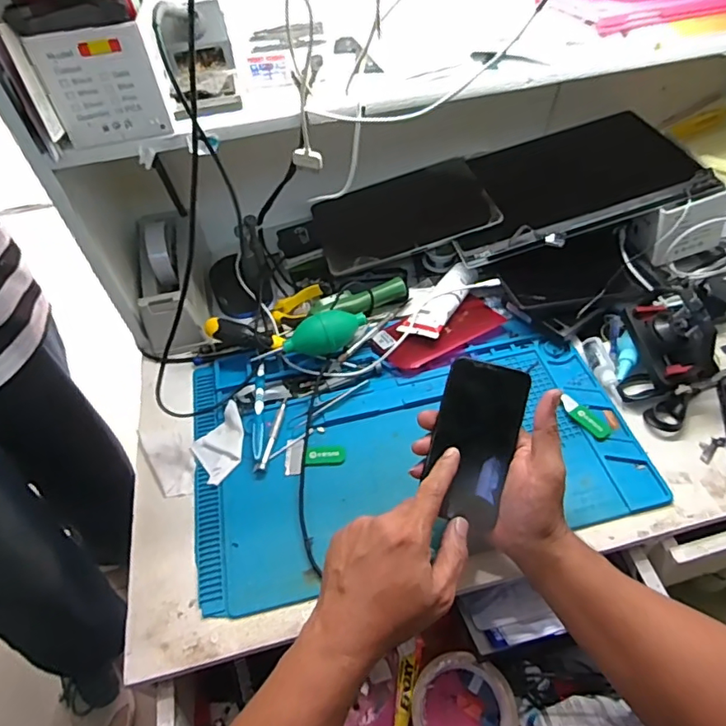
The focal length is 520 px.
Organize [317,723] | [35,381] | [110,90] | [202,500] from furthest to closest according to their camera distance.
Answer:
[35,381] → [202,500] → [110,90] → [317,723]

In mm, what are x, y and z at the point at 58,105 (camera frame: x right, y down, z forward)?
(-275, -232, 481)

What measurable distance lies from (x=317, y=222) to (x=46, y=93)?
38.8 centimetres

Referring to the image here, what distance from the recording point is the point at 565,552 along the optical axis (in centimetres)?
42.0

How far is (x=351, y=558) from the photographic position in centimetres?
40.1

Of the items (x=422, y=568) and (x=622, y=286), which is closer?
(x=422, y=568)

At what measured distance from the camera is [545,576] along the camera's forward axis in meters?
0.428

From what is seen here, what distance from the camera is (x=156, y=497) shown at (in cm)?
56.6

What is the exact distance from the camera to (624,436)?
22.16 inches

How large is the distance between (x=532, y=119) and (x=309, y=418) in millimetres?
575

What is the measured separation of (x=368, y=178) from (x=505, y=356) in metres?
0.346

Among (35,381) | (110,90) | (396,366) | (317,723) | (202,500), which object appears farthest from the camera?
(35,381)

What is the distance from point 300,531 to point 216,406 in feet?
0.644

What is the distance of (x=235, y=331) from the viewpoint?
652 mm

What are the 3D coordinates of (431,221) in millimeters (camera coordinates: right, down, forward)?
(98, -201, 737)

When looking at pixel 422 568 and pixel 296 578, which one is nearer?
pixel 422 568

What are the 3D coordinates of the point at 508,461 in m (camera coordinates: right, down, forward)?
(0.132, 0.089, 0.460)

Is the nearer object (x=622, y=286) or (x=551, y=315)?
(x=551, y=315)

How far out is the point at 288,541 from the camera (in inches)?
20.61

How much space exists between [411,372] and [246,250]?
26.5cm

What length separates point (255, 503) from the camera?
55.5cm

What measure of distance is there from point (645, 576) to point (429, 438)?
263 millimetres

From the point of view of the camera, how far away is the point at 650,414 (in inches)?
22.67
